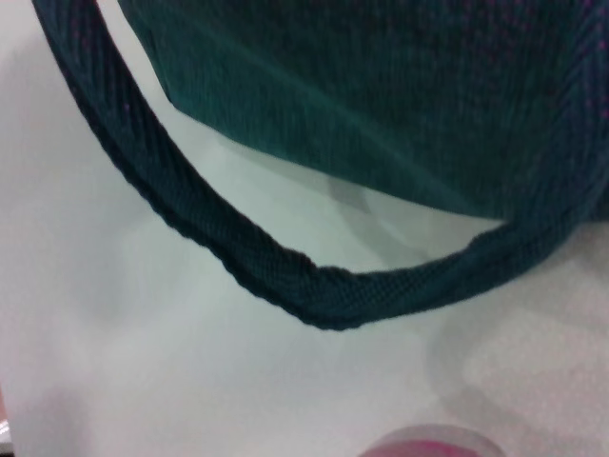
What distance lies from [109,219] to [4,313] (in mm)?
84

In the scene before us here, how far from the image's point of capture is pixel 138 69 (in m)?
0.30

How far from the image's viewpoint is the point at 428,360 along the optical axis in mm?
216

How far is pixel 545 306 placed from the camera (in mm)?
208

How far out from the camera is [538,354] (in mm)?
204

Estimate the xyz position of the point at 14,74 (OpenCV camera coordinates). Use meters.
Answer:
(-0.166, -0.087, 0.326)

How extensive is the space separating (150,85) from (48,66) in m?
0.07

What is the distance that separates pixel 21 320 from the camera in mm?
305

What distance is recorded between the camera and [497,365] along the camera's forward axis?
20.8 centimetres

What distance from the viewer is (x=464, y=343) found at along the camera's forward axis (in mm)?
213

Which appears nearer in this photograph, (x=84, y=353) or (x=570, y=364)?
(x=570, y=364)

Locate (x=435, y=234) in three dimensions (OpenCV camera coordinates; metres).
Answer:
(0.049, 0.002, 0.227)

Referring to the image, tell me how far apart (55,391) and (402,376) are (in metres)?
0.18

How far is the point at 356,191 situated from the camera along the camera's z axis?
0.793ft

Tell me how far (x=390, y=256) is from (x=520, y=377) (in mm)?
65

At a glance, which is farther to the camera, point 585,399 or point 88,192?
point 88,192

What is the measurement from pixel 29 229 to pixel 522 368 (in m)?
0.25

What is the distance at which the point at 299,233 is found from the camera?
0.25 m

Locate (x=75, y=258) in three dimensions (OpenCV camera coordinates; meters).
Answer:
(-0.119, 0.014, 0.294)
